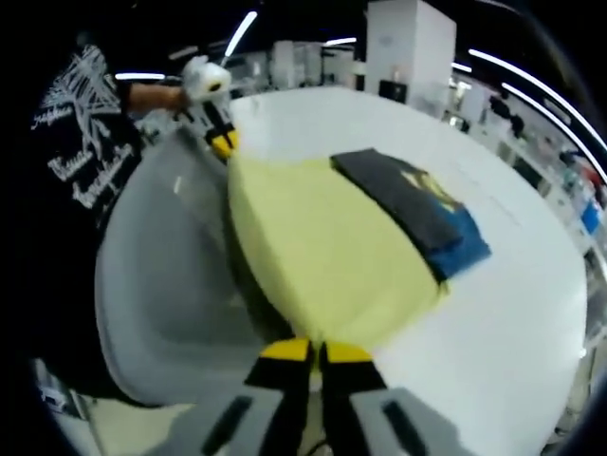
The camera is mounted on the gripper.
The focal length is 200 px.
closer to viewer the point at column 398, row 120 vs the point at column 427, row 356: The point at column 427, row 356.
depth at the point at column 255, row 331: 18.4 centimeters.
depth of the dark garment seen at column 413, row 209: 29.7 centimeters.
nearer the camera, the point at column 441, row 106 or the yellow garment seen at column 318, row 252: The yellow garment seen at column 318, row 252.
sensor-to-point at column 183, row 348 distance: 16.0 centimeters.
